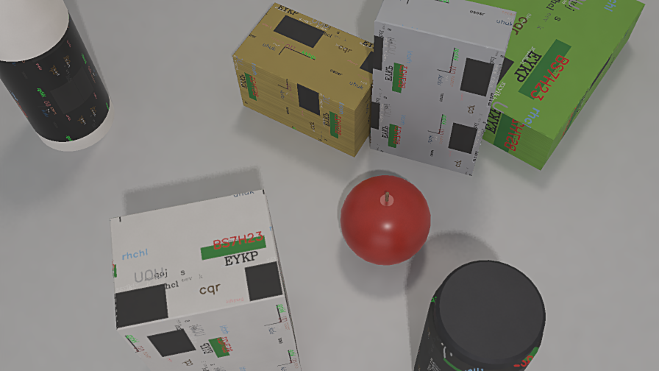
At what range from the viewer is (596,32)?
629mm

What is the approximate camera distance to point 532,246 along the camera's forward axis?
58.7cm

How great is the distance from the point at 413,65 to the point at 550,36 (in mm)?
170

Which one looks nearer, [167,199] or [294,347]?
[294,347]

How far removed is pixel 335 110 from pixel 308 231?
9.9 centimetres

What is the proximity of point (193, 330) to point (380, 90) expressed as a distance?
239 millimetres

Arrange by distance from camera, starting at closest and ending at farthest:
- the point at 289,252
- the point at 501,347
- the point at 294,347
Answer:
the point at 501,347, the point at 294,347, the point at 289,252

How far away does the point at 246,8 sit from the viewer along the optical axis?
71.8 cm

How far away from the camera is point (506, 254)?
584 millimetres

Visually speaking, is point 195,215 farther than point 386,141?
No

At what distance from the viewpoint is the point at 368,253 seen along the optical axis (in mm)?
547

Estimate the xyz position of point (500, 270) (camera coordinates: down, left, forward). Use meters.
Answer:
(0.048, -0.096, 0.421)

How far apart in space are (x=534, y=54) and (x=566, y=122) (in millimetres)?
66

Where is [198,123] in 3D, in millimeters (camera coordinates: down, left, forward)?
(-54, 114, 654)

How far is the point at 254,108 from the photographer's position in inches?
25.78

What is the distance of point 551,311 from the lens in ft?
1.84

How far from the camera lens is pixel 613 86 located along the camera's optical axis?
0.66 meters
